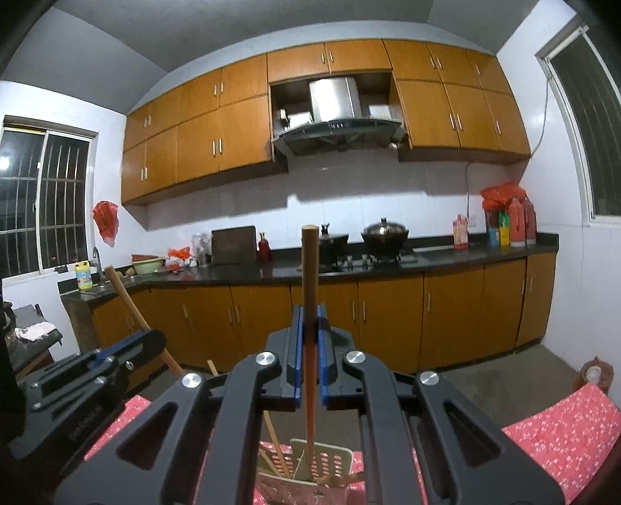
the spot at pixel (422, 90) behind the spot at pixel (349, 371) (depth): 3.9 feet
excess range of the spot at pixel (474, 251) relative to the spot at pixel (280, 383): 4.2 feet
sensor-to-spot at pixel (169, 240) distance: 6.9 feet
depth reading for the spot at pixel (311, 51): 4.4 feet
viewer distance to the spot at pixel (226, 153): 5.0 feet
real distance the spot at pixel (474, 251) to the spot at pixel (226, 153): 6.1 feet
